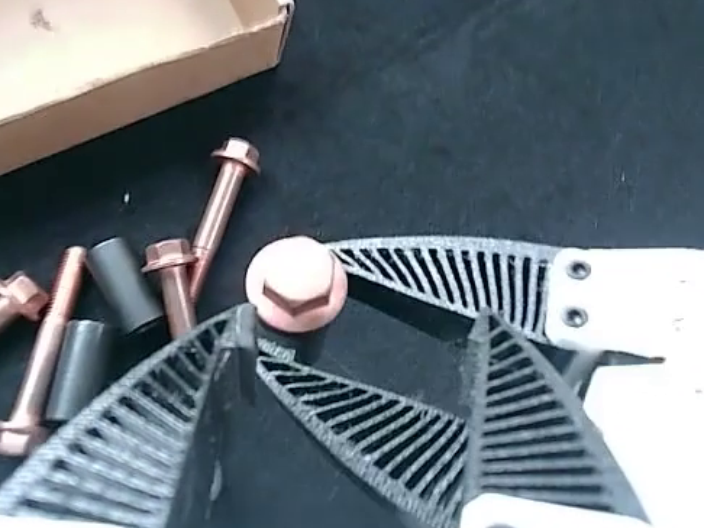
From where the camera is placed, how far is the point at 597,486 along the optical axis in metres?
0.09

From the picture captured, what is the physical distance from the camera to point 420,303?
17.4 cm

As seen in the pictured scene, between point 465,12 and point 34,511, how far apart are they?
1.018ft

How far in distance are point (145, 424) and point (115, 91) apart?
0.546 ft

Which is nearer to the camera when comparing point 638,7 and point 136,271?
point 136,271

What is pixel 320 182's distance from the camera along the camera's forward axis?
284 millimetres

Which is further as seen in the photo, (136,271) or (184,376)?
(136,271)

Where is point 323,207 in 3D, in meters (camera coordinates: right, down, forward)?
(-0.012, -0.024, 0.281)

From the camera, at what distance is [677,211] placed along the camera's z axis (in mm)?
324

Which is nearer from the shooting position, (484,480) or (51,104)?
(484,480)

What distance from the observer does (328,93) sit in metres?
0.30

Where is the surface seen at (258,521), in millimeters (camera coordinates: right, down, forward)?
(-34, 93, 240)

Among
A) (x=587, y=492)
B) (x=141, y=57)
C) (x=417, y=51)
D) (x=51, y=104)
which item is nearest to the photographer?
(x=587, y=492)

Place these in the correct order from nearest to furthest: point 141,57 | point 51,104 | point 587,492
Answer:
point 587,492, point 51,104, point 141,57

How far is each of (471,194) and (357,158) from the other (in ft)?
0.18

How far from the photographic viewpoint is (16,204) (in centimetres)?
25.0

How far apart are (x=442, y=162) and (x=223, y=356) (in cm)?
20.8

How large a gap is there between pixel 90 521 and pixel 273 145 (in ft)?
0.73

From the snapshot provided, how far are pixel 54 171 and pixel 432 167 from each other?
0.16 metres

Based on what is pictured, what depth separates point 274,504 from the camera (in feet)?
0.80

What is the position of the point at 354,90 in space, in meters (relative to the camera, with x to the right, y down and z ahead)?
(0.001, -0.080, 0.301)

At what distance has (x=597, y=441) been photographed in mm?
95

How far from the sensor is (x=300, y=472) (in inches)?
9.76
